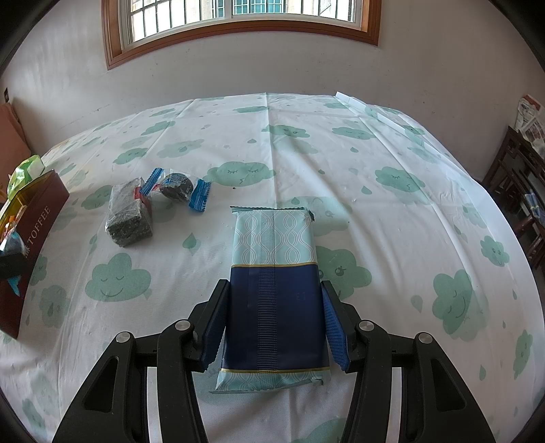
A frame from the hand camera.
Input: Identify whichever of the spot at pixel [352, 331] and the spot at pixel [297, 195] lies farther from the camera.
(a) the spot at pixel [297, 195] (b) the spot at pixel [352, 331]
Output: a
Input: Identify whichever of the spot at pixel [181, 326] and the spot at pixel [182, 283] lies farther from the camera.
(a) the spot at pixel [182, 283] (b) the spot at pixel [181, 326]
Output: a
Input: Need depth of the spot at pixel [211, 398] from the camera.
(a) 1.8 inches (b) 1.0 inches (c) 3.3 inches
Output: c
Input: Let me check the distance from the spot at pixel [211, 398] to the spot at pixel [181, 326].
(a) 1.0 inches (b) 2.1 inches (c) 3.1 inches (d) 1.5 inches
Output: b
